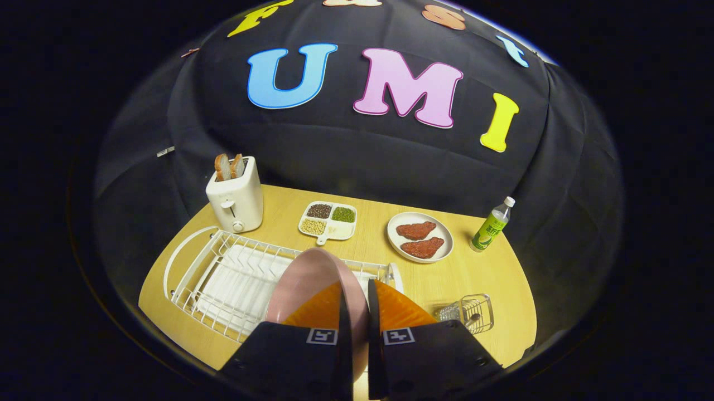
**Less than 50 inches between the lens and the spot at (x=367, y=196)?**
yes

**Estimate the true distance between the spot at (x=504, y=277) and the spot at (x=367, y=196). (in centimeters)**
59.2 centimeters

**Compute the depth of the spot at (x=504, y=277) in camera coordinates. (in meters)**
0.383 meters

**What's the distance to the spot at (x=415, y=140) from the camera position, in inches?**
21.8 inches

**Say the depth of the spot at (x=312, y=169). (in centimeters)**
61.9 centimeters

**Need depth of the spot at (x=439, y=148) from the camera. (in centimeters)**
57.3 centimeters

